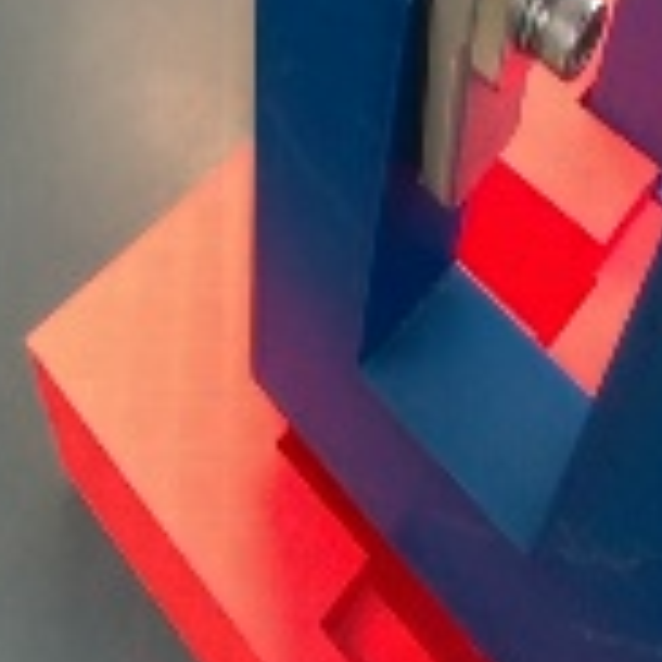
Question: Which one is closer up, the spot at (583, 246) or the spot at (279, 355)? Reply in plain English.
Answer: Going with the spot at (279, 355).

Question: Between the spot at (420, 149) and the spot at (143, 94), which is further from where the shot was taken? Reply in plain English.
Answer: The spot at (143, 94) is further.

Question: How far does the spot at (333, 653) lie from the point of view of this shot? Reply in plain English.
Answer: Around 0.188 m.

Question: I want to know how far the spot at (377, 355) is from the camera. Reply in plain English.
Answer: The camera is 0.169 m from the spot at (377, 355).

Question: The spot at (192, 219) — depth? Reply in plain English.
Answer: 0.242 m, roughly.

